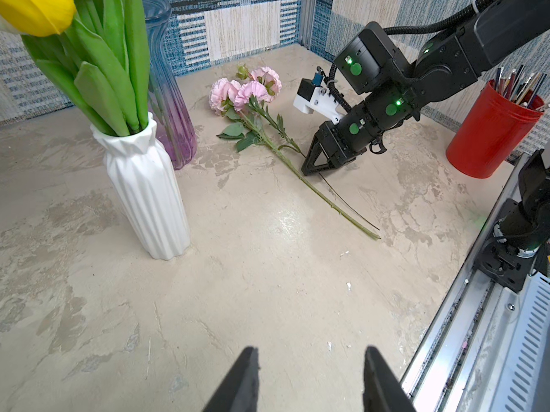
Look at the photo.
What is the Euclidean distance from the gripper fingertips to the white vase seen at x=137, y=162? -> 25.0 cm
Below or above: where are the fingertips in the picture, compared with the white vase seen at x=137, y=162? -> below
